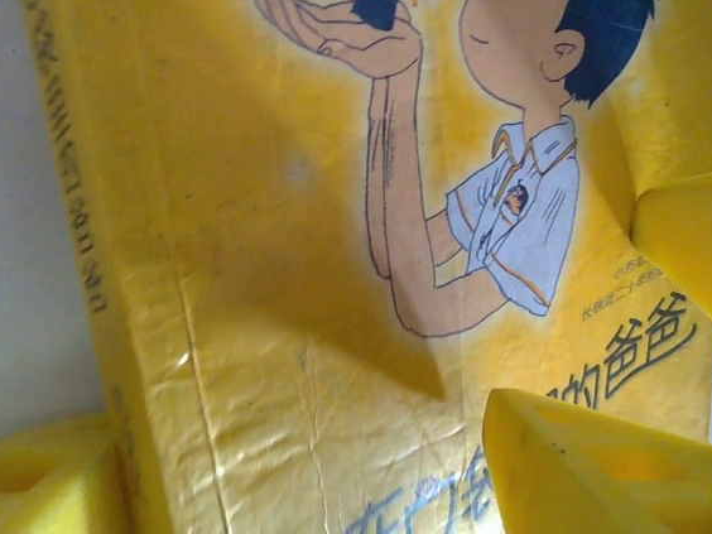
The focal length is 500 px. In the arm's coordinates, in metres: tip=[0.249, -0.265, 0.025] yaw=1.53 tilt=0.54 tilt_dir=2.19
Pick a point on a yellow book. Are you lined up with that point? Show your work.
Yellow book: at (293, 308)
Going straight down, the gripper lands at: (325, 415)
Gap right in the image ≈ -0.011 m
Gap up in the image ≈ 0.026 m
Image right, in the arm's axes = (cos(yaw), sin(yaw)) = (cos(1.53), sin(1.53)) = (0.041, 0.999)
Image up, in the arm's axes = (-sin(yaw), cos(yaw)) = (-0.999, 0.041)
Move = gap right * image right + gap up * image up = -0.011 * (0.041, 0.999) + 0.026 * (-0.999, 0.041) = (-0.026, -0.010) m
Goal = tip + move = (0.249, -0.265) + (-0.026, -0.010) = (0.223, -0.275) m
Length of the move = sqrt((-0.026)^2 + (-0.010)^2) = 0.028 m
Lined up (within 0.02 m)? 0.028 >= 0.02, so no
